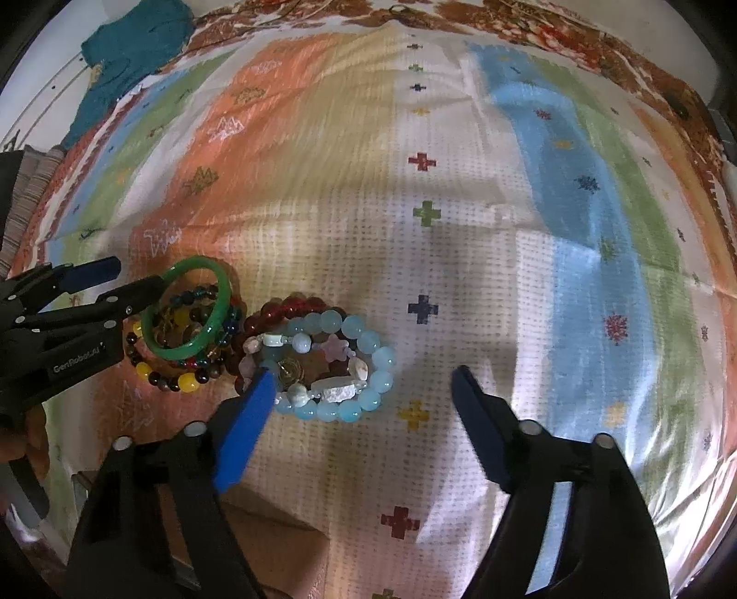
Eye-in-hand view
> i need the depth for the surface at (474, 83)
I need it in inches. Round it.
Roughly 9 in
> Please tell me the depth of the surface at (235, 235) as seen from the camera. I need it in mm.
Roughly 167 mm
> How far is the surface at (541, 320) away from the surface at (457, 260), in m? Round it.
Roughly 0.06 m
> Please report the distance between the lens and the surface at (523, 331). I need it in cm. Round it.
Roughly 14 cm
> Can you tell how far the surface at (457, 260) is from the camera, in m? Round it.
Roughly 0.15 m
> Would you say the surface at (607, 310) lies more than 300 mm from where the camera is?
No
